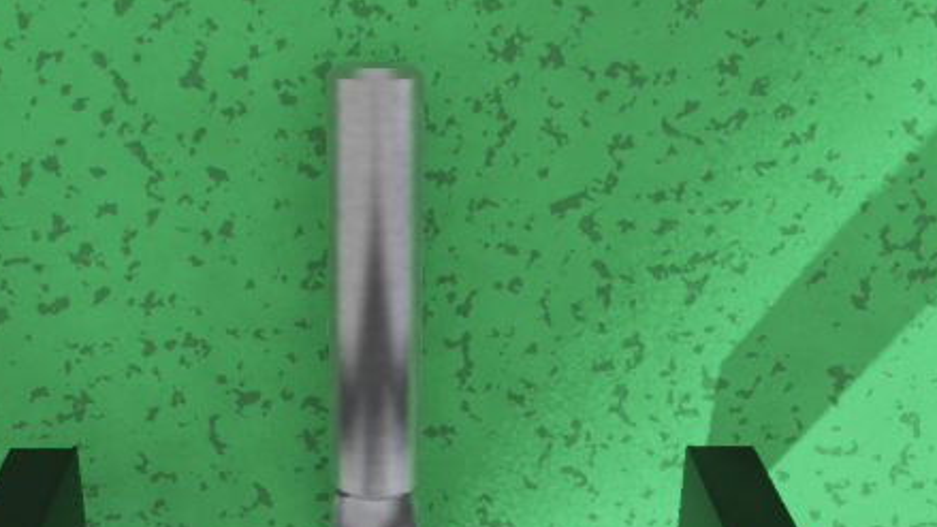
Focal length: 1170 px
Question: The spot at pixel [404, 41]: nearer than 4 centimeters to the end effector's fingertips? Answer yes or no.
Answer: No.

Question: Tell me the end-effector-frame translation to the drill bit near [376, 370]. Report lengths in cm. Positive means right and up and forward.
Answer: [+0, +2, +0]

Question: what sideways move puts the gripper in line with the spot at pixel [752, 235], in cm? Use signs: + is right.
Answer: +4

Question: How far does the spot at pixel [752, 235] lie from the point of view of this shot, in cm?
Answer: 14

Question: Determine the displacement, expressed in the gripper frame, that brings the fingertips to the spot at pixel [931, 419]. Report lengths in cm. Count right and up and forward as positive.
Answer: [+7, +1, +1]

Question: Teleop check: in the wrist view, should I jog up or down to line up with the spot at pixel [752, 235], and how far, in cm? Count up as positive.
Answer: +3

